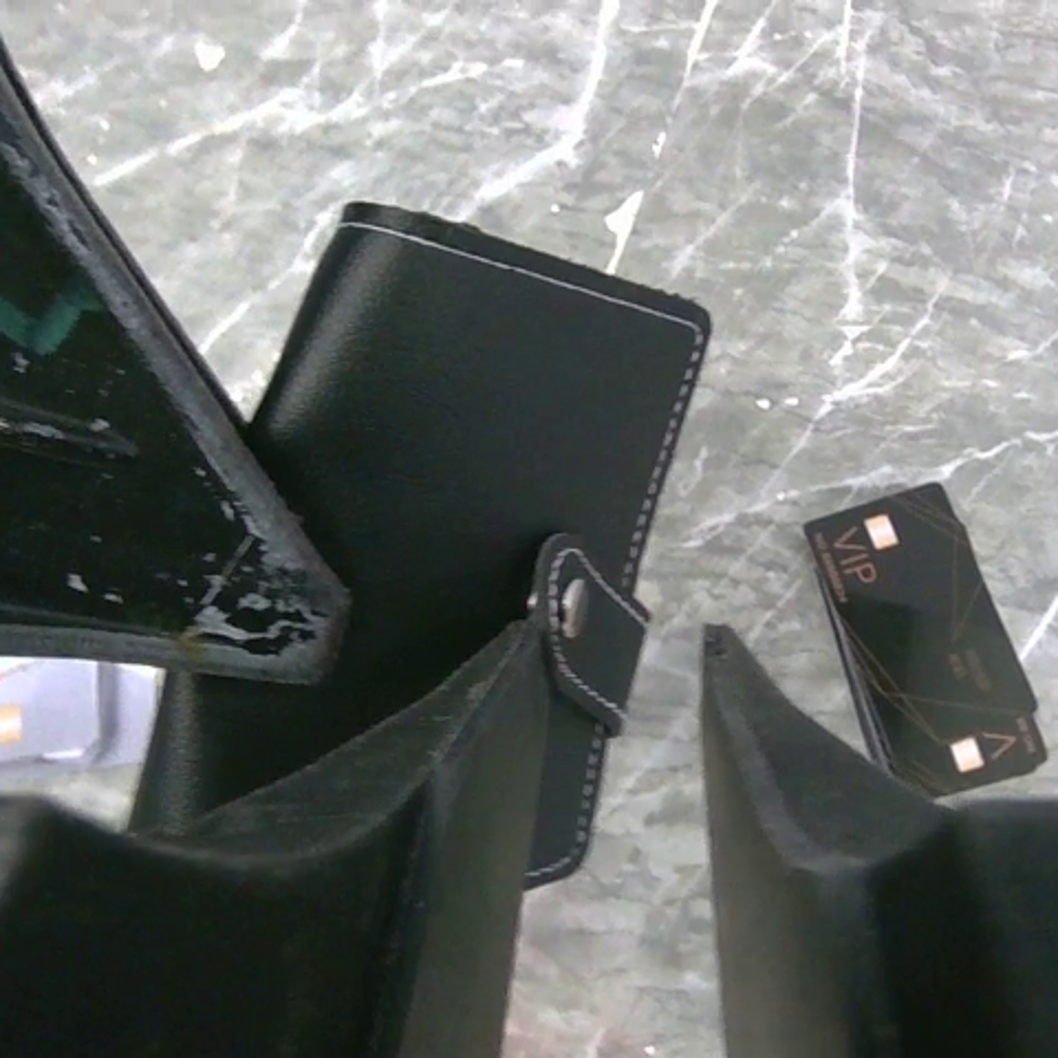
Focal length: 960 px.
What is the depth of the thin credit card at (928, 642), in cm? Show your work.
Actual span ≈ 5.6 cm
Endpoints: (846, 667), (1001, 622)
Span in the image = √((1001 - 846)² + (667 - 622)²) = 161 px
Depth = focal length · actual span / span in the image = 960 · 5.6 / 161 = 33.4 cm
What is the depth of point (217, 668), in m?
0.116
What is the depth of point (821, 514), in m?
0.338
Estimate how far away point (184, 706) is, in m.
0.122
